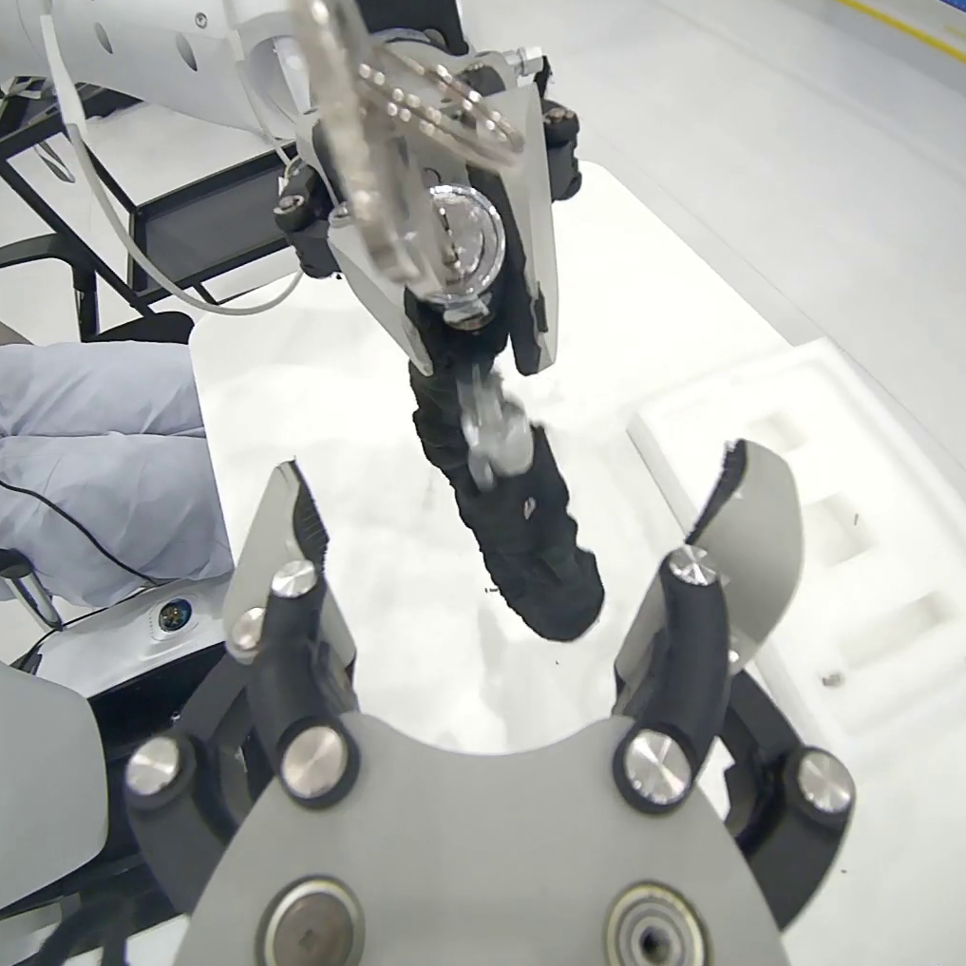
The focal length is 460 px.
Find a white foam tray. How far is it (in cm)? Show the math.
Pixel: (908, 617)
Edge pixels: (722, 374), (945, 715)
Span in the image = √((945 − 722)² + (715 − 374)²) = 407 px
Actual span ≈ 30.7 cm
Distance from the camera = focal length × actual span ÷ span in the image = 460 × 30.7 ÷ 407 = 34.7 cm
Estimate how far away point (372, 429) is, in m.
0.472
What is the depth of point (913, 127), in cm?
155.9
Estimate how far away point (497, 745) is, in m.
0.338
